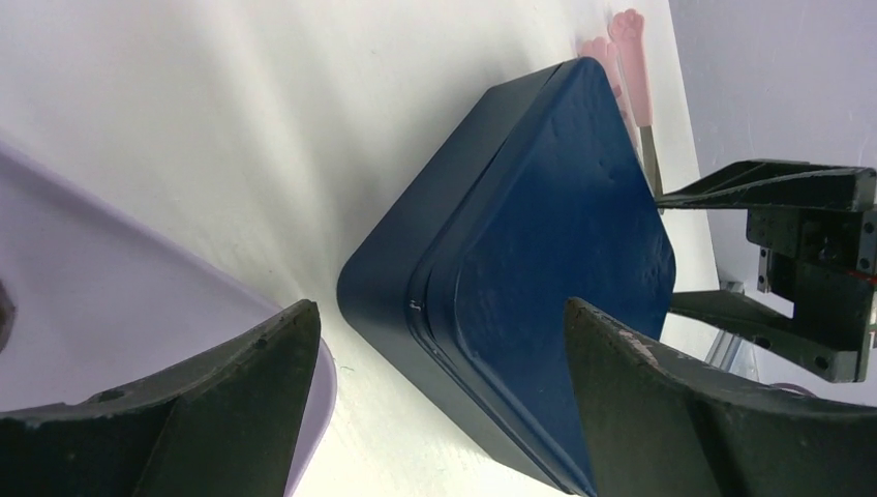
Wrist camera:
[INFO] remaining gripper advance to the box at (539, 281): 35 millimeters
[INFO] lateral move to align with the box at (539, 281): right 44 millimeters
